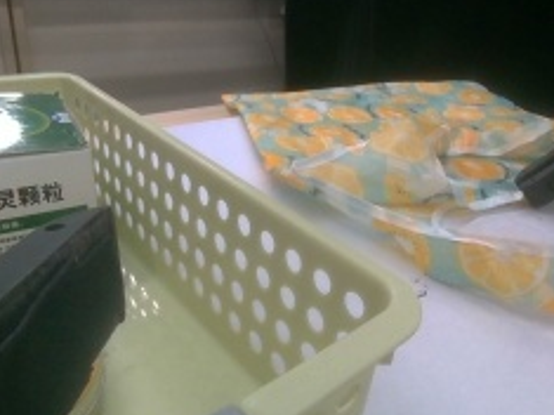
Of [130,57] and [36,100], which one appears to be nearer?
[36,100]

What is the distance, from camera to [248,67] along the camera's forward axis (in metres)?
1.924

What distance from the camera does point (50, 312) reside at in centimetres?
7.6

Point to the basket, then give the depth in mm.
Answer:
(279, 274), 191 mm

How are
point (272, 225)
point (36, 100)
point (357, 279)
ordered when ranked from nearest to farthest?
point (357, 279)
point (272, 225)
point (36, 100)

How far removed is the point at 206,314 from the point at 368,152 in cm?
18.7

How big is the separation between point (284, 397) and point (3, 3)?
4.990 ft

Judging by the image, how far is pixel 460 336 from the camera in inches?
10.11

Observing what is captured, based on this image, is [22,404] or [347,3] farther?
[347,3]

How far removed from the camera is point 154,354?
23.2cm

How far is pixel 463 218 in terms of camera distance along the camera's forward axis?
1.177ft

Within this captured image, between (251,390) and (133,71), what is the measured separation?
1587 mm

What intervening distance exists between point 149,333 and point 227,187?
85mm

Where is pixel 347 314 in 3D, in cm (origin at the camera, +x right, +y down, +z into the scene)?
(2.3, 3.5, 16.5)

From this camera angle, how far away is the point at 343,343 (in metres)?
0.128

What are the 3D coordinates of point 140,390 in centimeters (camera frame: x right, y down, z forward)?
(-5.6, 7.5, 21.5)

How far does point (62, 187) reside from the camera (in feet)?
0.789

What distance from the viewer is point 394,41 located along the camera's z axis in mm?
1369
